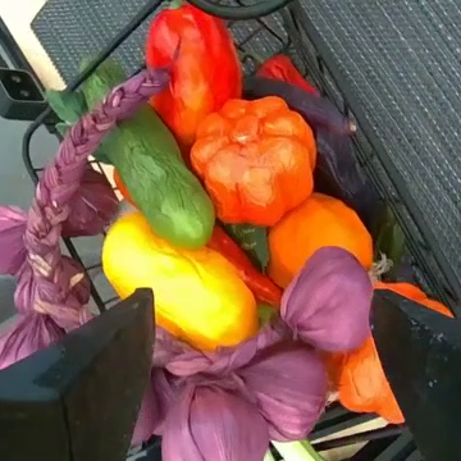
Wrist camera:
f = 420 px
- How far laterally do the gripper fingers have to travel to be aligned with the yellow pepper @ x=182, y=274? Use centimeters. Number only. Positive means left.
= 3.6
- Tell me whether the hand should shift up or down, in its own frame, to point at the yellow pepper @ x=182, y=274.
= down
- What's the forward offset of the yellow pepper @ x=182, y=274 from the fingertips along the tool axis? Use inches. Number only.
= 4.1
